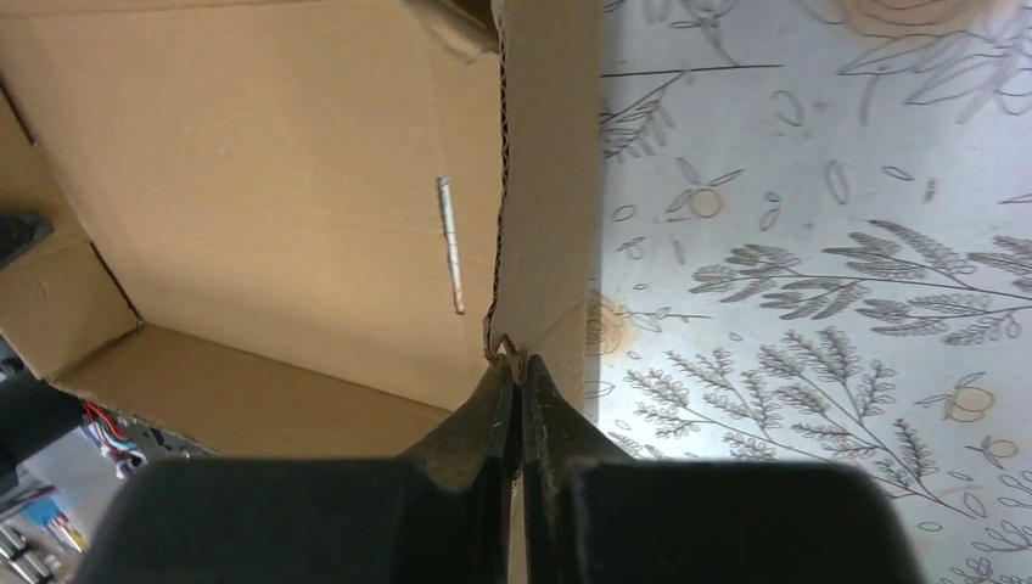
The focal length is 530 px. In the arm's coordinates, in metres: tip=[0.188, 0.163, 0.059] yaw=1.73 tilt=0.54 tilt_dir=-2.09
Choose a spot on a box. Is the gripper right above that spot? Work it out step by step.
Box: pixel (234, 134)
Going straight down, the gripper lands at: (548, 322)
Gap right in the picture ≈ -0.158 m
Gap up in the picture ≈ 0.039 m
Picture right, in the arm's axes = (cos(yaw), sin(yaw)) = (cos(1.73), sin(1.73)) = (-0.159, 0.987)
Picture up, in the arm's axes = (-sin(yaw), cos(yaw)) = (-0.987, -0.159)
Move = gap right × picture right + gap up × picture up = -0.158 × (-0.159, 0.987) + 0.039 × (-0.987, -0.159) = (-0.013, -0.162) m
New position = tip + move = (0.188, 0.163) + (-0.013, -0.162) = (0.175, 0.001) m
Distance to move = √((-0.013)² + (-0.162)²) = 0.163 m
Lined up (within 0.02 m)? 0.163 ≥ 0.02, so no
